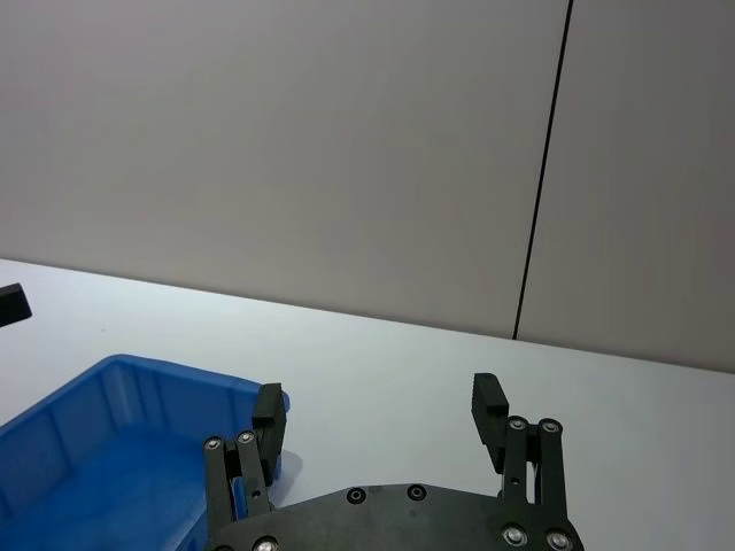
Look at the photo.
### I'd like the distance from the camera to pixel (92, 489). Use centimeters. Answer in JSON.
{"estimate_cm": 35}

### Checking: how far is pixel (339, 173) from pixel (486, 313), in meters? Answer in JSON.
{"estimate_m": 0.25}

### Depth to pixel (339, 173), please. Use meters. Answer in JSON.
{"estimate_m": 0.55}

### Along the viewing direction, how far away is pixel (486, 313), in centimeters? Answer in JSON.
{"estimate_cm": 57}

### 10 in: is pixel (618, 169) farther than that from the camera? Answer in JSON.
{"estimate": true}

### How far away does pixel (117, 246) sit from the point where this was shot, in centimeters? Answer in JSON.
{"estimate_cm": 69}

